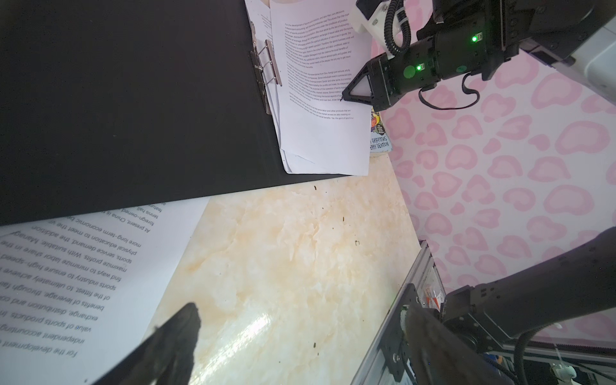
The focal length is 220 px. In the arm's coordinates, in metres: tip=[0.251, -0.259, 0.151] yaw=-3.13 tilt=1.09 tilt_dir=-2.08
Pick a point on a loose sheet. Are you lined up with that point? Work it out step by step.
Loose sheet: at (66, 266)
Spot straight below the gripper: (183, 307)
Error right in the picture ≈ -0.081 m
Error up in the picture ≈ 0.026 m
Picture right, in the arm's axes = (cos(yaw), sin(yaw)) = (cos(-3.13), sin(-3.13)) = (-1.000, -0.012)
Picture up, in the arm's axes = (-sin(yaw), cos(yaw)) = (0.012, -1.000)
Move = error right * picture right + error up * picture up = -0.081 * (-1.000, -0.012) + 0.026 * (0.012, -1.000) = (0.081, -0.025) m
New position = tip + move = (0.251, -0.259) + (0.081, -0.025) = (0.332, -0.284) m
Length of the move = sqrt(0.081^2 + (-0.025)^2) = 0.085 m
Lined up (within 0.02 m)? 0.085 >= 0.02, so no
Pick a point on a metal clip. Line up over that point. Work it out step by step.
Metal clip: at (266, 66)
Spot straight below the gripper: (183, 307)
Error right in the picture ≈ 0.054 m
Error up in the picture ≈ 0.312 m
Picture right, in the arm's axes = (cos(yaw), sin(yaw)) = (cos(-3.13), sin(-3.13)) = (-1.000, -0.012)
Picture up, in the arm's axes = (-sin(yaw), cos(yaw)) = (0.012, -1.000)
Move = error right * picture right + error up * picture up = 0.054 * (-1.000, -0.012) + 0.312 * (0.012, -1.000) = (-0.050, -0.313) m
New position = tip + move = (0.251, -0.259) + (-0.050, -0.313) = (0.201, -0.572) m
Length of the move = sqrt((-0.050)^2 + (-0.313)^2) = 0.317 m
Lined up before the move (within 0.02 m)? 0.317 >= 0.02, so no
